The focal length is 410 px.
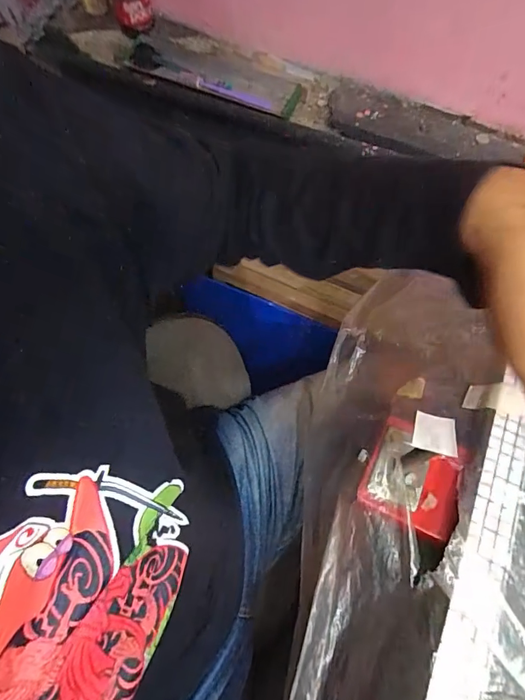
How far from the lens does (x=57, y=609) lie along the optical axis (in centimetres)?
27.5

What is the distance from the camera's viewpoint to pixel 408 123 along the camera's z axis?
2.314 ft

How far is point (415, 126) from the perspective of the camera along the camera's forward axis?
70.4 centimetres

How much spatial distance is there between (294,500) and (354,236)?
579 millimetres

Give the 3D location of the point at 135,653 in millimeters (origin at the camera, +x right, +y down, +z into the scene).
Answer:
(-90, 217, 310)

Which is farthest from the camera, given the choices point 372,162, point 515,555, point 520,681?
point 372,162

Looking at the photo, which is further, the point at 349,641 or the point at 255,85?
the point at 255,85

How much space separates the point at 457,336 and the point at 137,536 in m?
0.339

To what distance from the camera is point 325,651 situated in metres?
0.312

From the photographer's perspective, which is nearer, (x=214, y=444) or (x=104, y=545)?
(x=104, y=545)

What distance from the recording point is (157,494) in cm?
31.2

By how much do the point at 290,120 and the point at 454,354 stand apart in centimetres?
54.5

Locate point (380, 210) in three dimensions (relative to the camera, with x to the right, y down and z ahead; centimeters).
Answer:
(23.7, -27.8, 79.9)

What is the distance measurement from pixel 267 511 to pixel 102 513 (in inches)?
9.80

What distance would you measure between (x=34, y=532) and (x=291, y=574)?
12.46 inches

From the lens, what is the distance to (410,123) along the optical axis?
2.315 ft

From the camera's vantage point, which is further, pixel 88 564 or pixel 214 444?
pixel 214 444

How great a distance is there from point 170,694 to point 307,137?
0.803 m

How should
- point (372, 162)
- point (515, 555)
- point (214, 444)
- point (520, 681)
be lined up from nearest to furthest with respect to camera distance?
point (520, 681), point (515, 555), point (214, 444), point (372, 162)

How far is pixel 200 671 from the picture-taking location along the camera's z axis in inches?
16.15

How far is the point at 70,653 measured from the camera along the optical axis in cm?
29.0

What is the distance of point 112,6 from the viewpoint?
0.823 meters

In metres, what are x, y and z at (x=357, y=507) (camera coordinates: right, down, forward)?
(0.076, 0.123, 0.327)
